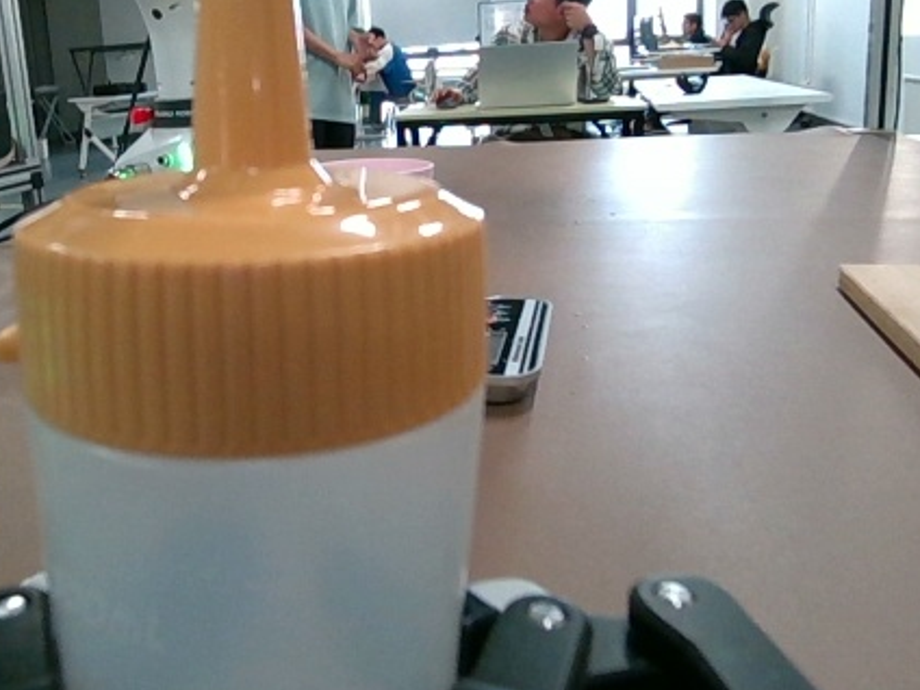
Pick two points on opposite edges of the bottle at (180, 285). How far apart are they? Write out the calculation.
Actual span ≈ 4.7 cm
Opposite edges: (16, 285), (484, 285)
Span in the image = 484 - 16 = 468 px
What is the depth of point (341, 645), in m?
0.08
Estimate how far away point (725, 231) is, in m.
0.81
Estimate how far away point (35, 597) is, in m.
0.11
